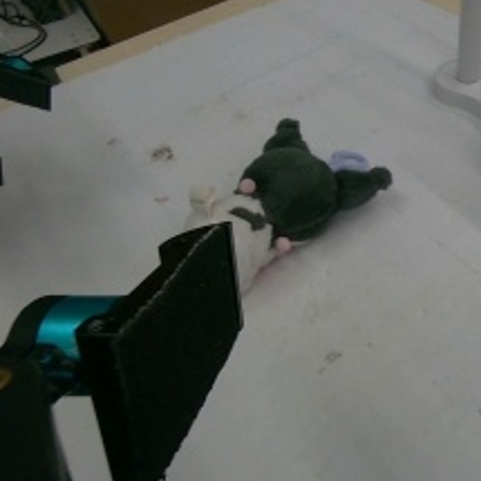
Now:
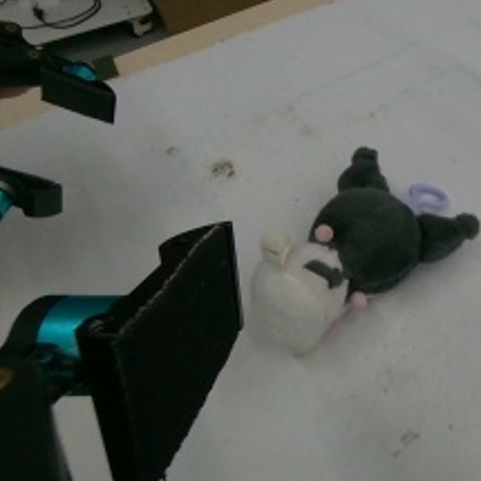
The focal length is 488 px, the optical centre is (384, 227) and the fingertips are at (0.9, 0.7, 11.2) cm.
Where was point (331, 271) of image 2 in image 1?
[254, 215]
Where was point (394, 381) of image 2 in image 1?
[320, 313]
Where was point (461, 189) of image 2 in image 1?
[380, 153]
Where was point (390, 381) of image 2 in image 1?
[316, 313]
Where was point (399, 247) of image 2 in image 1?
[316, 194]
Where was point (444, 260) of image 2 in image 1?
[361, 209]
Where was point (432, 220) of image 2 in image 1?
[349, 174]
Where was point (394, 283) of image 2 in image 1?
[316, 229]
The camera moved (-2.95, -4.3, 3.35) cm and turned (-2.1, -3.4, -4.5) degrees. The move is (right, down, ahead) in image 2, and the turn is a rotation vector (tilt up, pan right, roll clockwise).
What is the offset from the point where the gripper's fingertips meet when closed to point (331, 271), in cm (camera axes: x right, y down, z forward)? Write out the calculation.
Match in image 1: (254, 215)
Lens distortion: small
With the camera's turn undone = (254, 215) rotated by (2.1, 3.4, 4.5) degrees = (286, 188)
Shift in y = 188 - 271 = -83 px
Pixels from centre = 188 - 227 = -39 px
Depth = (focal length * move down - pixels from centre * move ahead) / shift = (488 * (-4.3) - (-39) * 3.35) / (-83) = (-2098.4 - (-130.65)) / (-83) = -1967.75 / (-83) = 23.7 cm
Right of the camera = (x - centre x) * depth / focal length = (331 - 384) * 23.7 / 488 = -2.6 cm
Down from the camera = (y - centre y) * depth / focal length = (271 - 227) * 23.7 / 488 = 2.1 cm
From the fingertips = (right, down, depth) - fingertips = (-2.6, 2.1, 23.7) - (0.9, 0.7, 11.2) = (-3.5, 1.4, 12.5) cm
Between the fingers? no
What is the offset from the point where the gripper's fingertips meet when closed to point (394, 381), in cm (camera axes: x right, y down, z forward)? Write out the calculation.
Match in image 1: (320, 313)
Lens distortion: small
With the camera's turn undone = (320, 313) rotated by (2.1, 3.4, 4.5) degrees = (344, 290)
Shift in y = 290 - 381 = -91 px
Pixels from centre = 290 - 227 = 63 px
Depth = (focal length * move down - pixels from centre * move ahead) / shift = (488 * (-4.3) - 63 * 3.35) / (-91) = (-2098.4 - 211.05) / (-91) = -2309.45 / (-91) = 25.4 cm
Right of the camera = (x - centre x) * depth / focal length = (394 - 384) * 25.4 / 488 = 0.5 cm
Down from the camera = (y - centre y) * depth / focal length = (381 - 227) * 25.4 / 488 = 8.0 cm
From the fingertips = (right, down, depth) - fingertips = (0.5, 8.0, 25.4) - (0.9, 0.7, 11.2) = (-0.4, 7.3, 14.2) cm
Between the fingers? no
